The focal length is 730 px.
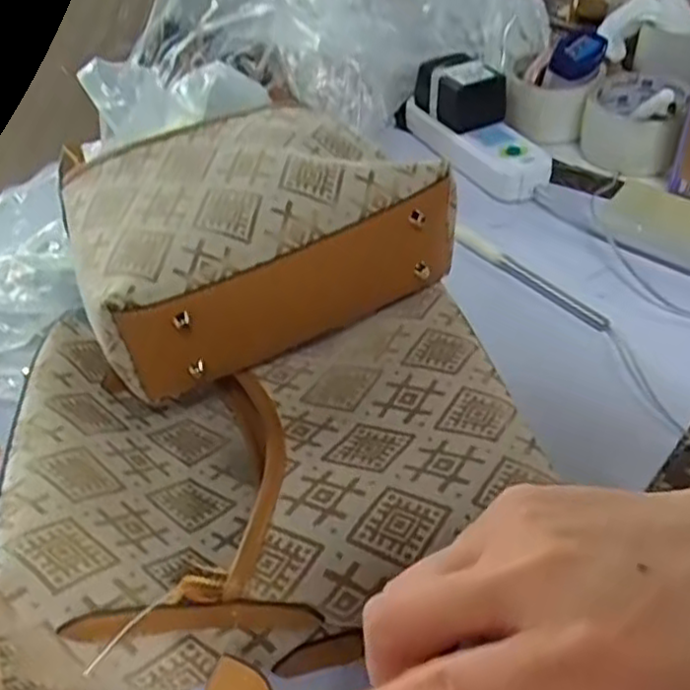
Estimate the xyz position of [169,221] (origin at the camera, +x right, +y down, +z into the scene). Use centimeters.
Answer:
(-8.8, -6.2, 36.2)

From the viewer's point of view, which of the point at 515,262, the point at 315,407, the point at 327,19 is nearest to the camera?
the point at 315,407

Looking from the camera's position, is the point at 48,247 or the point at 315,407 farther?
the point at 48,247

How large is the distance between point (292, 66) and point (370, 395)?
47.8cm

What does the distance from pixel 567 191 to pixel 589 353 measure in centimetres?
17.6

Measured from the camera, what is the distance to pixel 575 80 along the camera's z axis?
0.623 metres

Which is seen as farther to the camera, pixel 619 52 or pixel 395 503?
pixel 619 52

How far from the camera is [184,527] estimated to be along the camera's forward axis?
1.131 ft

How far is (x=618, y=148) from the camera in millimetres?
606

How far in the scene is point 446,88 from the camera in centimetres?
62.3

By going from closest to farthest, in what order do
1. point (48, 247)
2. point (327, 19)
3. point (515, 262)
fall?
point (48, 247), point (515, 262), point (327, 19)

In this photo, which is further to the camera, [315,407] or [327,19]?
[327,19]

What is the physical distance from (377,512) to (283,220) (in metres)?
0.147

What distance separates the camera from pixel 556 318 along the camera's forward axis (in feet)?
1.668

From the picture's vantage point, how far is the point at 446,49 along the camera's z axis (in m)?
0.697

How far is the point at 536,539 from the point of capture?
21.4 cm

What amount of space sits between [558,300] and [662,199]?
146 millimetres

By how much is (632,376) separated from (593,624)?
299 millimetres

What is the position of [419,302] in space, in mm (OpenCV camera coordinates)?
(43, -25, 418)

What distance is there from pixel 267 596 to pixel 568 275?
1.128 feet

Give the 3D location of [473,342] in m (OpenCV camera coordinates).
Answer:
(0.070, -0.001, 0.395)

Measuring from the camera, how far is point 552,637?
0.190 metres

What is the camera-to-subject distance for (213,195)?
36.7cm
